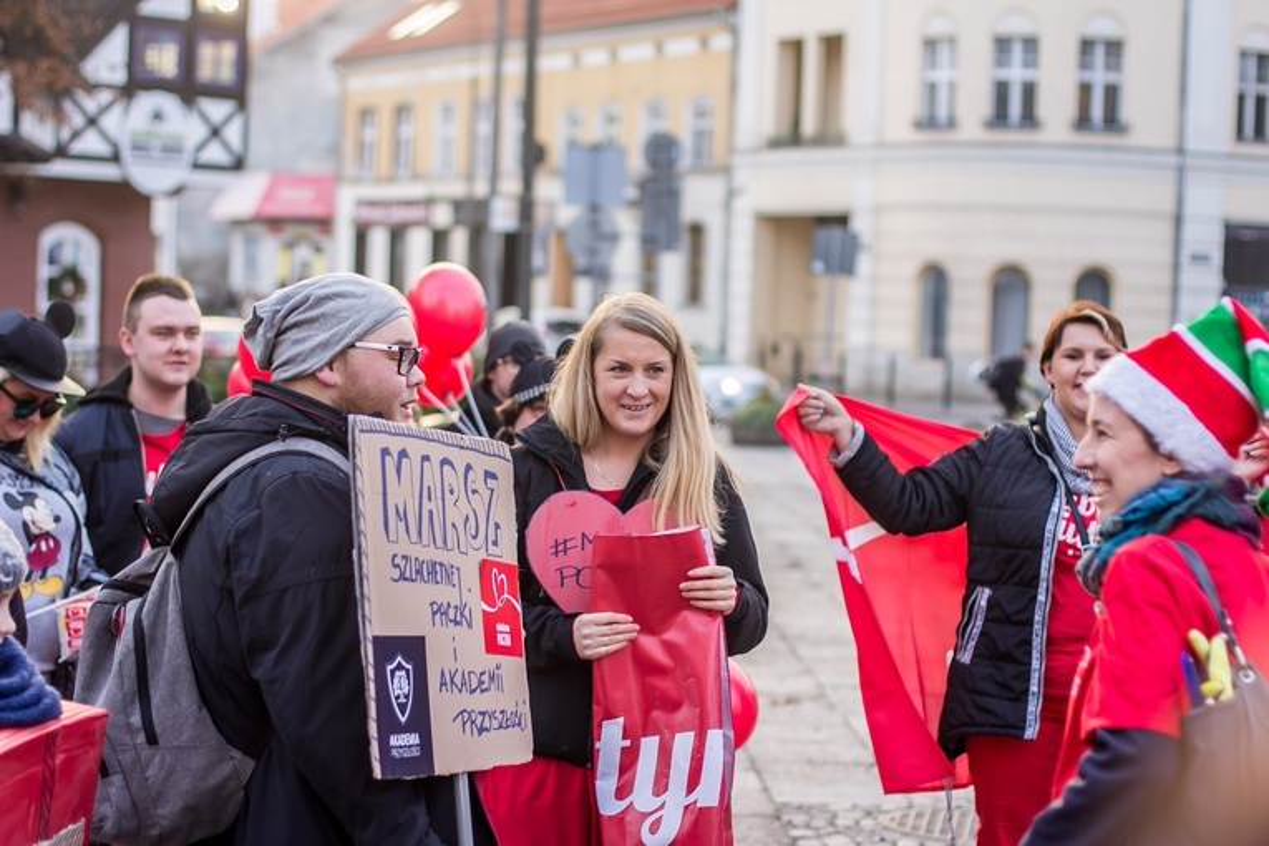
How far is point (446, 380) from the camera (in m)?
8.695
